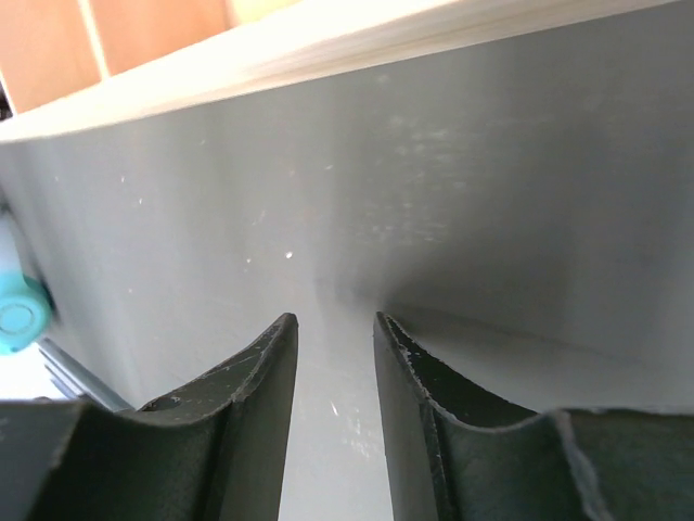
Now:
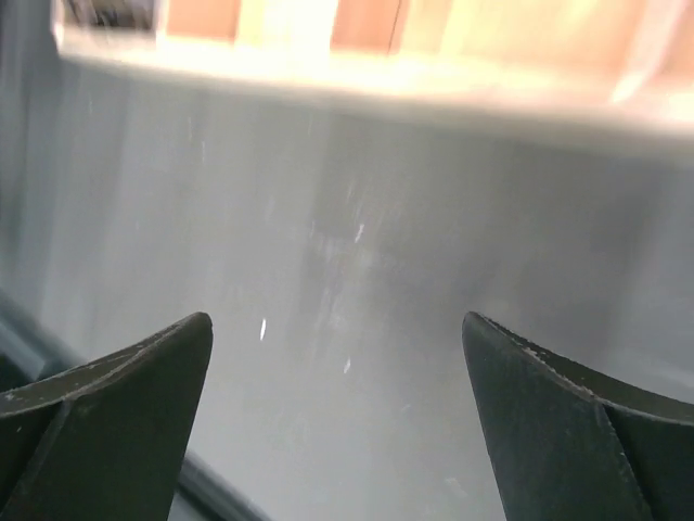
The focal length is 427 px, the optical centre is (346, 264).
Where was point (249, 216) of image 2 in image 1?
[194, 255]
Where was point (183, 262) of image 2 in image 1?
[168, 313]
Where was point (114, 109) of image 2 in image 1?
[68, 173]
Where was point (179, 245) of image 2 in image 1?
[159, 297]
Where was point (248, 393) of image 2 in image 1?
hidden
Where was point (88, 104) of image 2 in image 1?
[52, 175]
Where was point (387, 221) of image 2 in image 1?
[307, 231]
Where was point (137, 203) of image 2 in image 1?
[117, 262]
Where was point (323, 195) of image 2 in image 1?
[241, 215]
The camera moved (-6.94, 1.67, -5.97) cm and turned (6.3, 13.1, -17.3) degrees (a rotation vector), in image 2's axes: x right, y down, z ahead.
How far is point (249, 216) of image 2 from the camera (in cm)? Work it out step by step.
Match in image 1: (194, 255)
Lens distortion: small
Corrected for the turn = (194, 255) rotated by (-6.3, -13.1, 17.3) degrees = (78, 237)
Parallax in x = 78 - 249 = -171 px
Pixels from centre = 78 - 346 = -268 px
Depth = (focal length * move right - pixels from centre * move ahead) / parallax = (427 * (-6.94) - (-268) * (-5.97)) / (-171) = (-2963.38 - 1599.96) / (-171) = -4563.34 / (-171) = 26.7 cm
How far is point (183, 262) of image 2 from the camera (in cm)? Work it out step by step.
Match in image 1: (168, 313)
Lens distortion: small
Corrected for the turn = (168, 313) rotated by (-6.3, -13.1, 17.3) degrees = (21, 291)
Parallax in x = 21 - 183 = -162 px
Pixels from centre = 21 - 346 = -325 px
Depth = (focal length * move right - pixels from centre * move ahead) / parallax = (427 * (-6.94) - (-325) * (-5.97)) / (-162) = (-2963.38 - 1940.25) / (-162) = -4903.63 / (-162) = 30.3 cm
